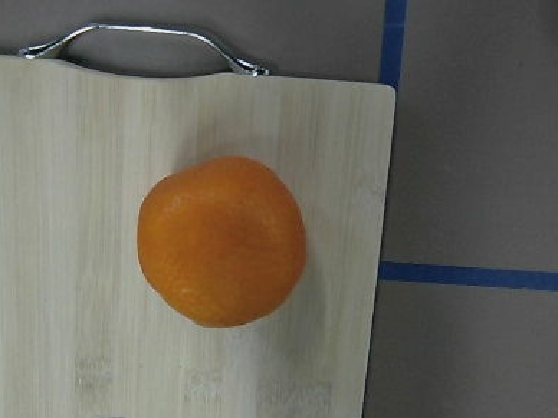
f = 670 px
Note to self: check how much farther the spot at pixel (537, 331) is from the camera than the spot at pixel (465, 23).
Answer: 0.040 m
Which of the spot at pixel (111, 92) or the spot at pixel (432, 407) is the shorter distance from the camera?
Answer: the spot at pixel (111, 92)
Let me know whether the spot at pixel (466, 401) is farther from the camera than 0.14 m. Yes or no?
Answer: yes
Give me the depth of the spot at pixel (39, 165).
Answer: 0.276 m
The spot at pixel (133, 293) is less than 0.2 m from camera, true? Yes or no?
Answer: no
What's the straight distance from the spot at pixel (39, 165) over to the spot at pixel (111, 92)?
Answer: 0.045 m
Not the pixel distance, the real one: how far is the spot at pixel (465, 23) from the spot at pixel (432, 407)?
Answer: 0.176 m
